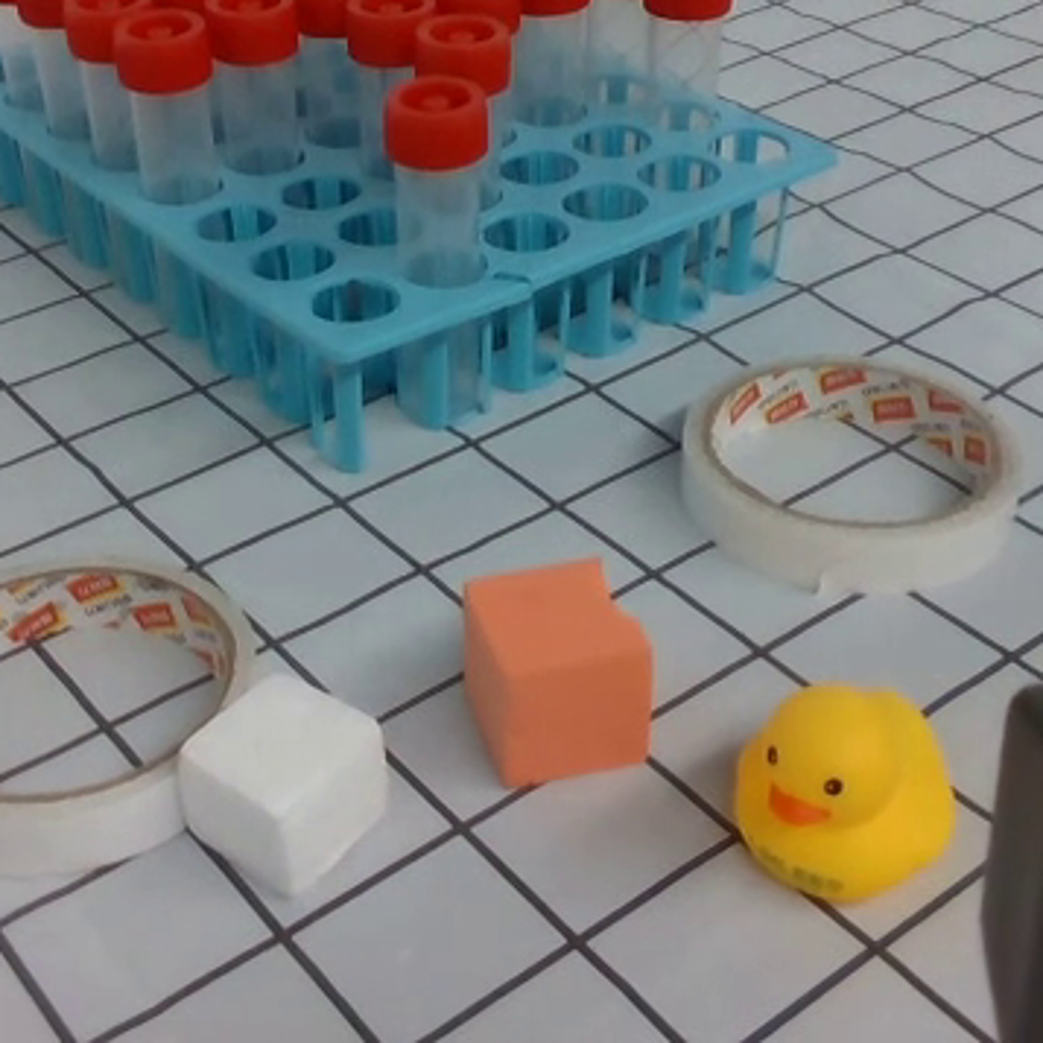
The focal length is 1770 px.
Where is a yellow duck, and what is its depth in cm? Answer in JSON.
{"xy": [845, 793], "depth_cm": 37.2}
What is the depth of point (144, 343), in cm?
60.5
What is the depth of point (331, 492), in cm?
52.5
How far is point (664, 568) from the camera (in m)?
0.489
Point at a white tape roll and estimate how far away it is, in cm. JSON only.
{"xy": [819, 553], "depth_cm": 47.7}
